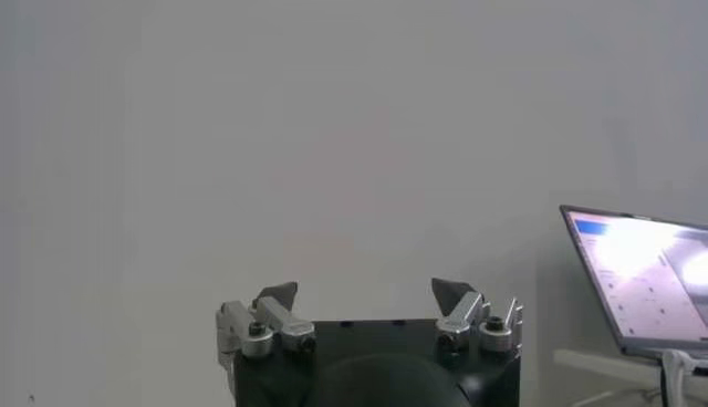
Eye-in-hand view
### What's the distance from my viewpoint to the spot at pixel x=485, y=195?
About 666 millimeters.

### depth of the spot at pixel x=444, y=264
Somewhere near 631 millimeters.

### camera-to-spot at pixel x=530, y=51 minus camera-to-spot at pixel x=124, y=305?
Roughly 213 millimeters farther from the camera.

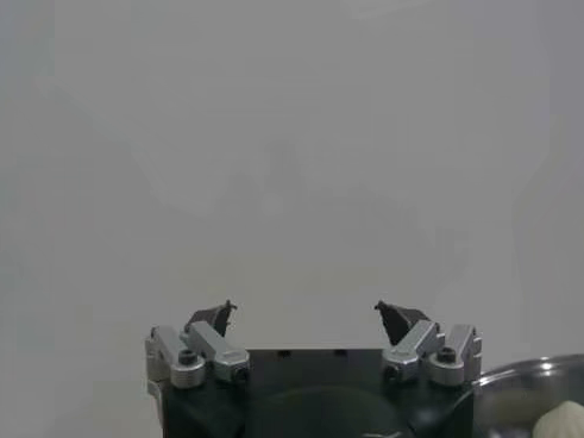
### What's the distance from my viewpoint to the spot at pixel x=476, y=308?
About 589 millimeters.

### depth of the spot at pixel x=274, y=19
Somewhere near 525 millimeters.

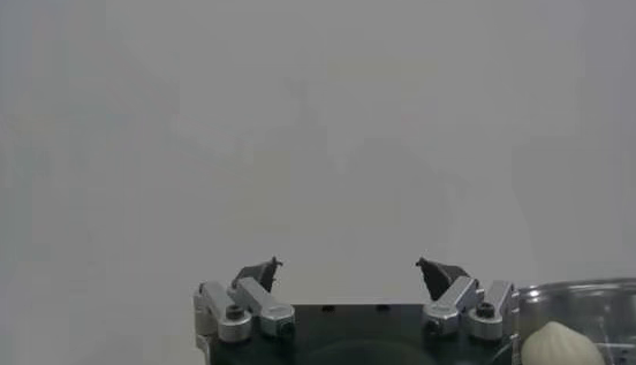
### What's the distance from my viewpoint to the spot at pixel x=610, y=253?
About 595 millimeters.

### depth of the spot at pixel x=599, y=23
Somewhere near 567 millimeters.

